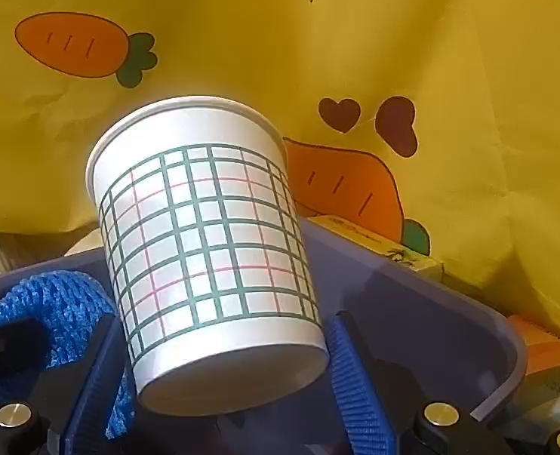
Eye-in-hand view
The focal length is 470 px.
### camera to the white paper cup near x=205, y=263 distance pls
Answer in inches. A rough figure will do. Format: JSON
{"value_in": 4}

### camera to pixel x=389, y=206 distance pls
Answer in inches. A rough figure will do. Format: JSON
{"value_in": 16}

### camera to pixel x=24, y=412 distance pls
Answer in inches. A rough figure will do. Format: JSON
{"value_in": 3}

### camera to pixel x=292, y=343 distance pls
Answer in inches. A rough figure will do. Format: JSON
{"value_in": 4}

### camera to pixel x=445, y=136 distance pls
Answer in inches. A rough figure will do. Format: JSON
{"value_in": 13}

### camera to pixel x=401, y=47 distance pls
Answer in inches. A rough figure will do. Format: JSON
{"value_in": 12}

